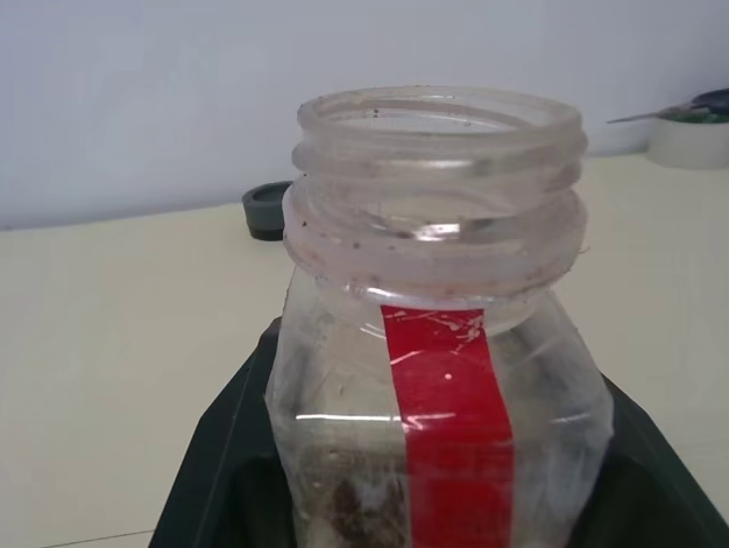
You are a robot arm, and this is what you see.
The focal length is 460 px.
Give me the range from the camera to the spot at (652, 118).
1. 0.25 m
2. 0.50 m
2. 0.50 m
Would you say the spot at (580, 515) lies more than 0.05 m from where the camera is?
1. Yes
2. No
1. Yes
Let me know the depth of the spot at (219, 423).
1. 0.07 m
2. 0.12 m
1. 0.07 m
delta depth the spot at (649, 128) vs the spot at (242, 408)?
1. 0.21 m
2. 0.44 m
3. 0.94 m
2. 0.44 m
please estimate depth for the spot at (636, 426)
1. 0.04 m
2. 0.21 m
3. 0.07 m
4. 0.12 m
3. 0.07 m
